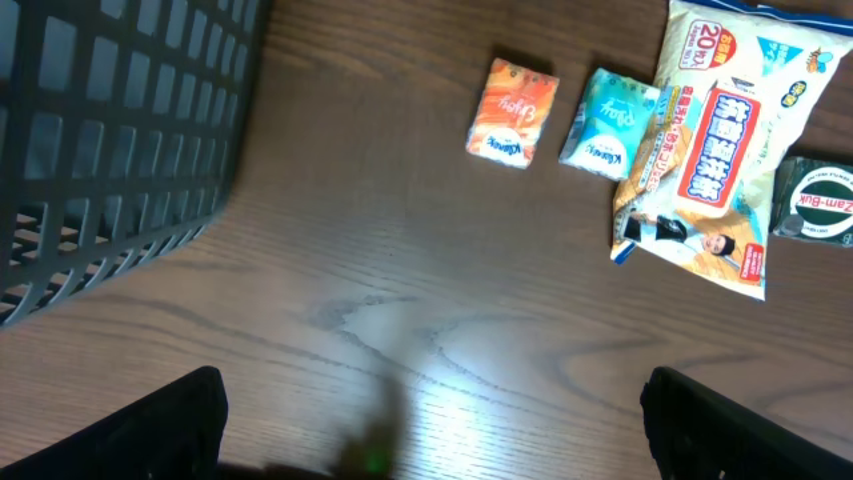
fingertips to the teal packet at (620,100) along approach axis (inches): 11
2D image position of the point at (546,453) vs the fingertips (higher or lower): lower
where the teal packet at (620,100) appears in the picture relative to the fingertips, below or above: above
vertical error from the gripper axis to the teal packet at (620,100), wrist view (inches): up 1
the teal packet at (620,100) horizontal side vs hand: right
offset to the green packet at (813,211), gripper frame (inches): right 12; down 2; forward 10
